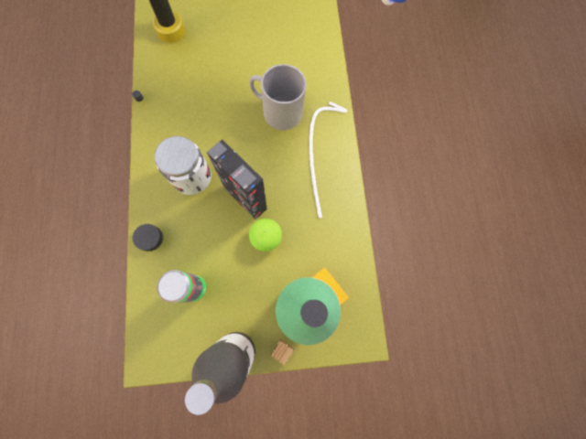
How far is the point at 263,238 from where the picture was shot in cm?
62.9

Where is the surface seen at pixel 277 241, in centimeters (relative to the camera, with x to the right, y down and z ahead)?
(-3.0, 4.5, 64.4)

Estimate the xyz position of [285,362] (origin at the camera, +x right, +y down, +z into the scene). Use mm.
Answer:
(-15, 271, 610)

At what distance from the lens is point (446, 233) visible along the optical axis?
5.410ft

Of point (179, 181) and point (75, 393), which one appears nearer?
point (179, 181)

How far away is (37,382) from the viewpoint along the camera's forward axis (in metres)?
1.41

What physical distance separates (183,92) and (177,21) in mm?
173

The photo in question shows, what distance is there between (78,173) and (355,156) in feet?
5.02

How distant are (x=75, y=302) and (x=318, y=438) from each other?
125.9 centimetres

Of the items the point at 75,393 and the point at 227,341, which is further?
the point at 75,393

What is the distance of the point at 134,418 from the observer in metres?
1.39

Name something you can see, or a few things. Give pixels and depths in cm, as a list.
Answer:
- bottle (309, 311): 35.8 cm
- cap (147, 237): 65.8 cm
- box (240, 178): 52.2 cm

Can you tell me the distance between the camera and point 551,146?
1.79 m

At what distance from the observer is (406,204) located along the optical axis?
5.501 feet

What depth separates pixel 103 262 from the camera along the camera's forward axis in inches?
60.71

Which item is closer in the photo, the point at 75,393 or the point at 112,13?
the point at 75,393

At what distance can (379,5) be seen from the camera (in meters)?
1.97

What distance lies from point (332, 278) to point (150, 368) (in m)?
0.39
